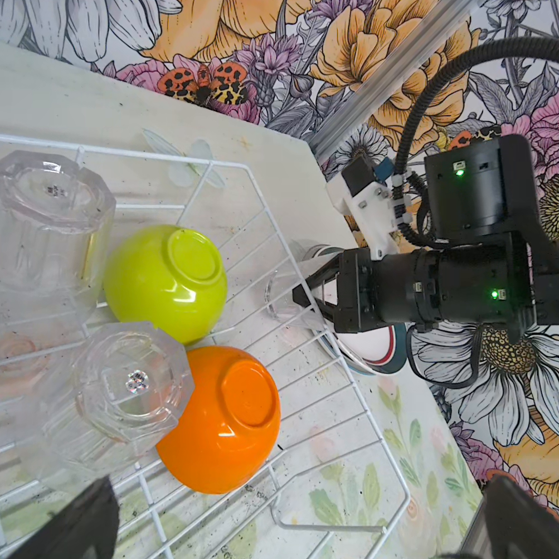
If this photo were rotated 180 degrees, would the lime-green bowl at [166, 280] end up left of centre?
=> No
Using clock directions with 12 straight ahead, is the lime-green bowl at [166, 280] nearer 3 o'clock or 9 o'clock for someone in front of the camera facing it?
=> 3 o'clock
